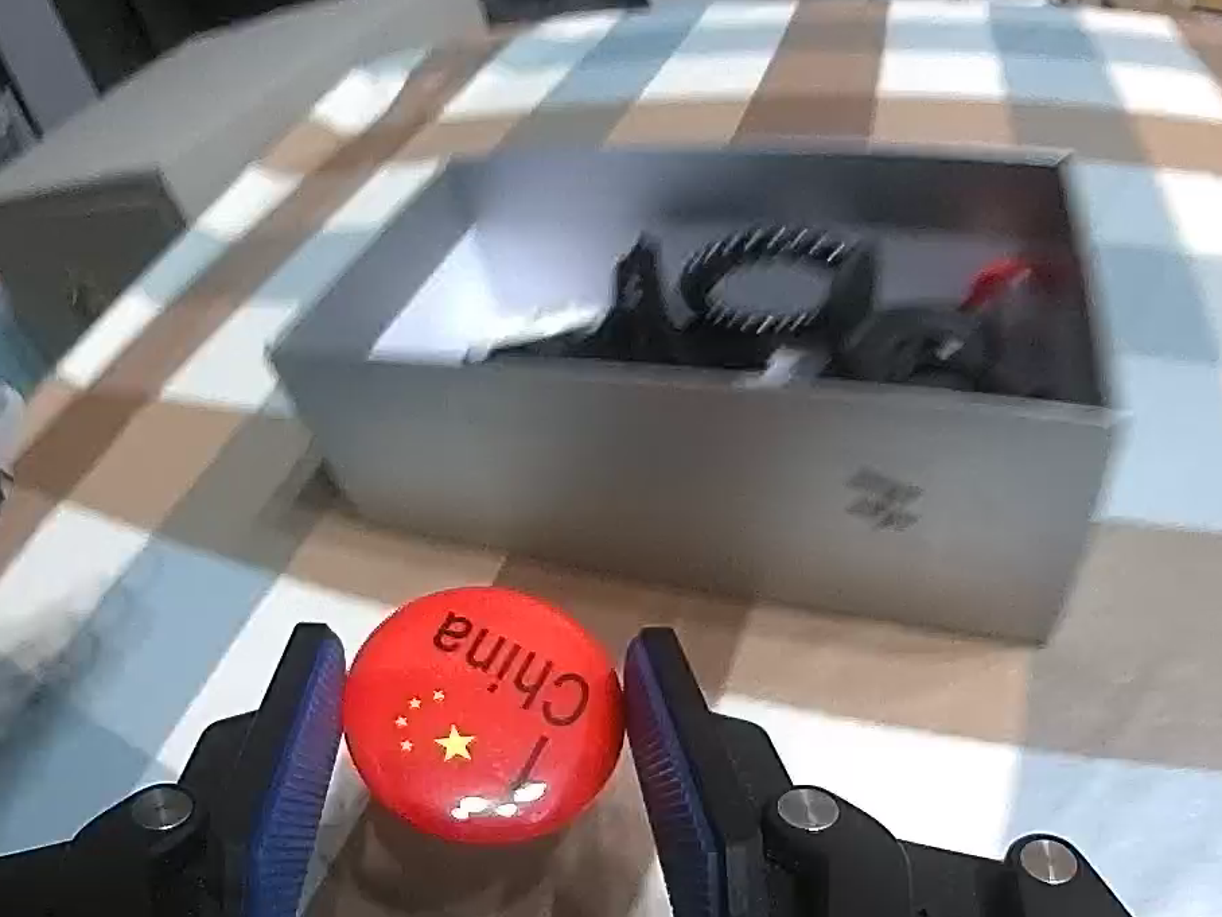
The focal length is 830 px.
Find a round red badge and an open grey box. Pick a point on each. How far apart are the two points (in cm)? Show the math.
Round red badge: pixel (483, 731), depth ≈ 11.3 cm
Open grey box: pixel (680, 469), depth ≈ 15.5 cm
Difference in the image plane ≈ 5.1 cm
Depth difference = 15.5 − 11.3 = 4.2 cm
Straight-line distance = √(difference in the image plane² + depth difference²) = √(5.1² + 4.2²) = 6.6 cm
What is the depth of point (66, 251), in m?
0.587
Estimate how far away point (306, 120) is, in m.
0.513
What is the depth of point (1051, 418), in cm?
10.7
